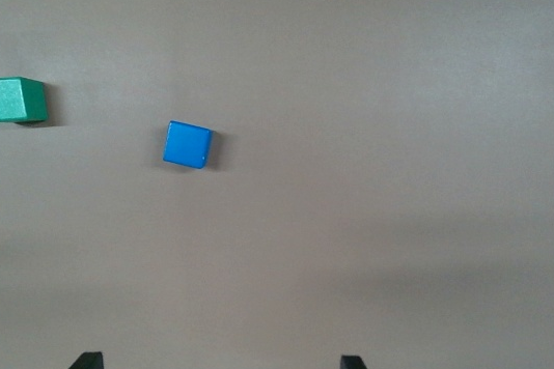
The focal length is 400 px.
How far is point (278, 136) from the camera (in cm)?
53.3
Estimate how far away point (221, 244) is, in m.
0.563
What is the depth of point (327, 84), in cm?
51.9
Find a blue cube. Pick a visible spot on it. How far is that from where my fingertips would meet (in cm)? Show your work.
Where the fingertips would meet: pixel (226, 365), depth ≈ 16.4 cm
Blue cube: pixel (188, 145), depth ≈ 49.1 cm
Ahead = object depth − fingertip depth = 49.1 − 16.4 = 32.7 cm
Right of the fingertips ≈ -6.8 cm
Down from the fingertips ≈ -15.0 cm
Total distance = √(ahead² + right² + down²) = √(32.7² + (-6.8)² + (-15.0)²) = 36.6 cm
